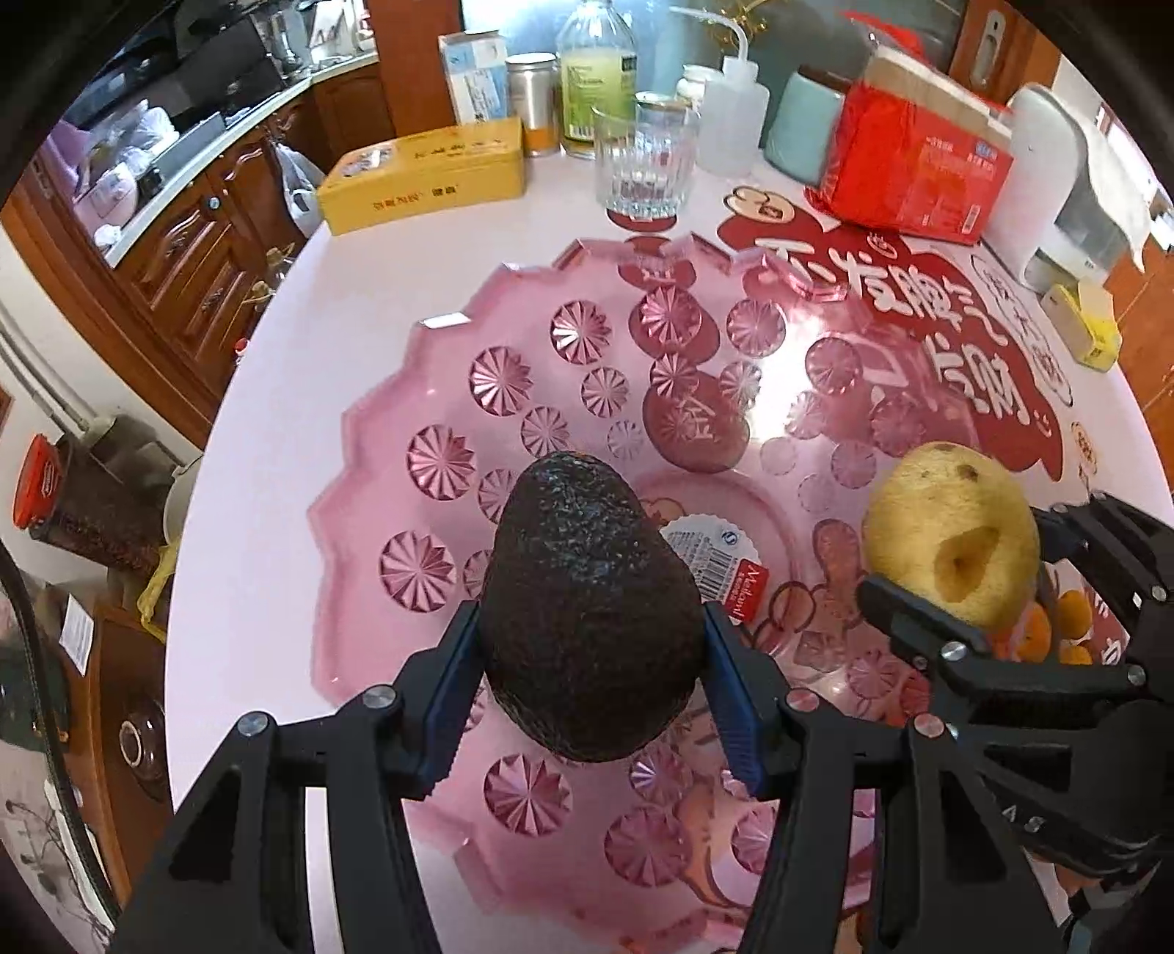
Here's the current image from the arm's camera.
For this image, determine the depth of the dark avocado seen at 588,610. No need to be exact.
Answer: ~0.09 meters.
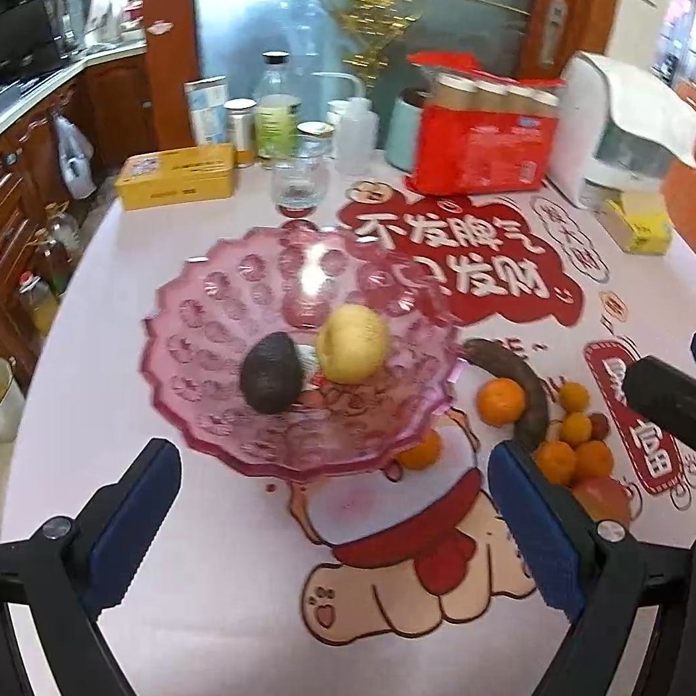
For this image, determine the depth of the white appliance seen at 607,136. No need to be exact.
Answer: ~0.51 meters.
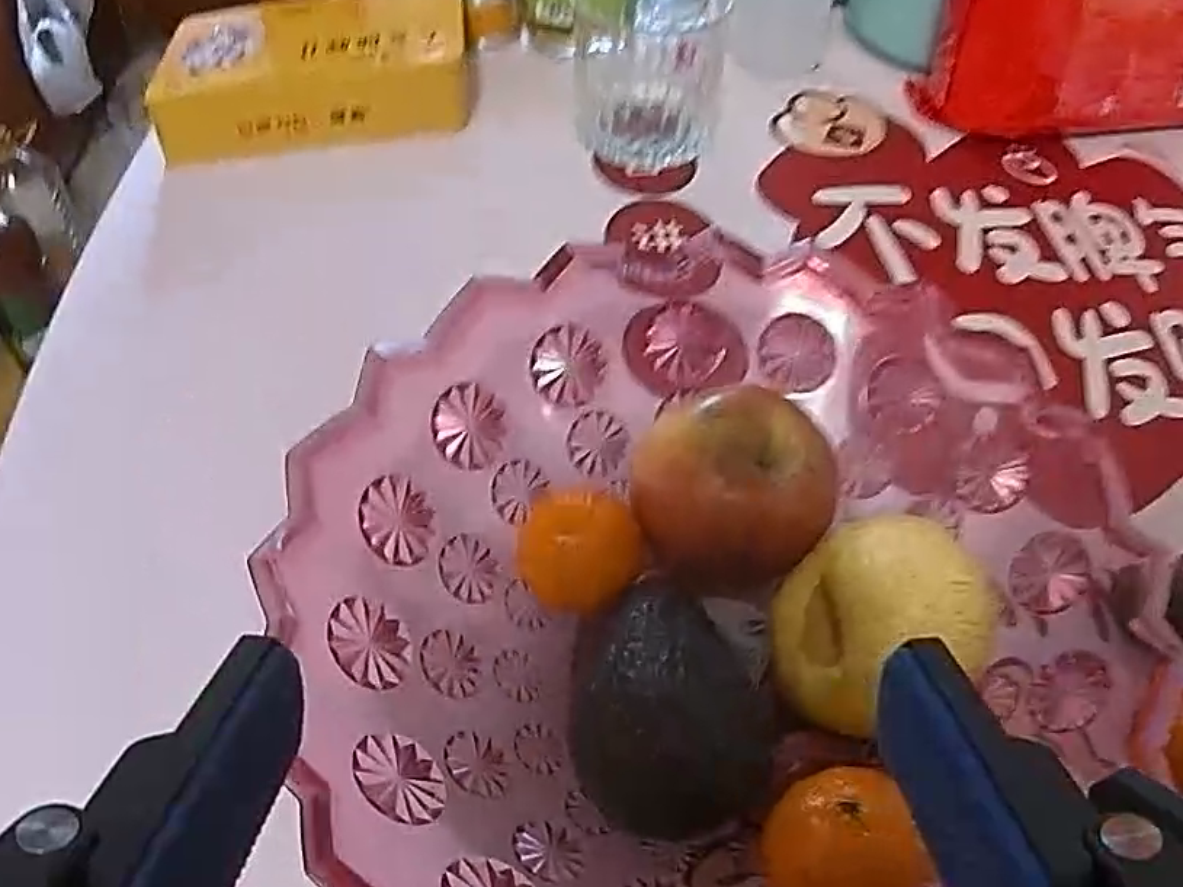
For this image, determine the depth of the dark avocado seen at 669,713. No need to be exact.
Answer: ~0.23 meters.
